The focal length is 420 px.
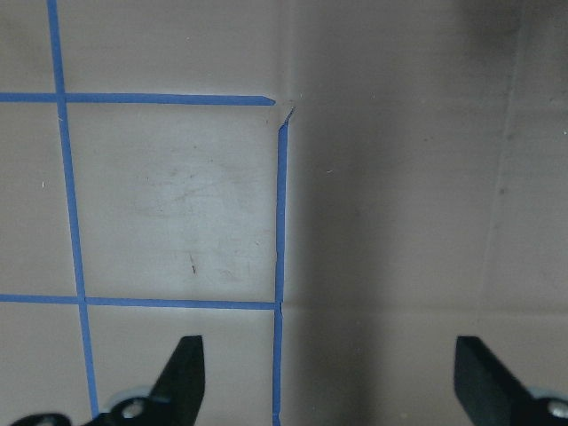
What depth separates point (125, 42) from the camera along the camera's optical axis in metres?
0.421

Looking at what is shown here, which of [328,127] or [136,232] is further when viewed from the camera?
[136,232]

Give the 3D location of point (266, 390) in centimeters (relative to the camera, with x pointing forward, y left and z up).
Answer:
(52.5, 3.2, -22.5)

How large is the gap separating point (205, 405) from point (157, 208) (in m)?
0.264

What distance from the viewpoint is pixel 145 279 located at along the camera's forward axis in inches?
19.19

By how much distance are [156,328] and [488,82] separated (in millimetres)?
466

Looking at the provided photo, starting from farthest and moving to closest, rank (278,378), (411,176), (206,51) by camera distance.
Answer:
(278,378), (411,176), (206,51)

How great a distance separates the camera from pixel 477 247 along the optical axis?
0.472m

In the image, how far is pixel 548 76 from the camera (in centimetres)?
42.4

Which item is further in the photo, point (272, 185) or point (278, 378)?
point (278, 378)

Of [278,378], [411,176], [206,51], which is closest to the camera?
[206,51]

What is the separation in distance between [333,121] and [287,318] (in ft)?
0.776

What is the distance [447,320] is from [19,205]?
0.515 meters

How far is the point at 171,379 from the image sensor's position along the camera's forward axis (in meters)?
0.108

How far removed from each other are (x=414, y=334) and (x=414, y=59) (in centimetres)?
31.5

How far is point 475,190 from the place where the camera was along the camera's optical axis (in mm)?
455

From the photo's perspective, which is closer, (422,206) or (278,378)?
(422,206)

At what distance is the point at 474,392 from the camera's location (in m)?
0.118

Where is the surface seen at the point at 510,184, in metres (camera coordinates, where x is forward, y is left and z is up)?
(0.453, -0.240, 0.031)

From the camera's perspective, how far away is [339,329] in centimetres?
50.1

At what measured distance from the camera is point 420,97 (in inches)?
16.99

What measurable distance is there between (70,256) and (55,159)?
0.114m

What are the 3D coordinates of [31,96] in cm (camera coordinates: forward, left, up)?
(43.6, 27.4, 12.3)
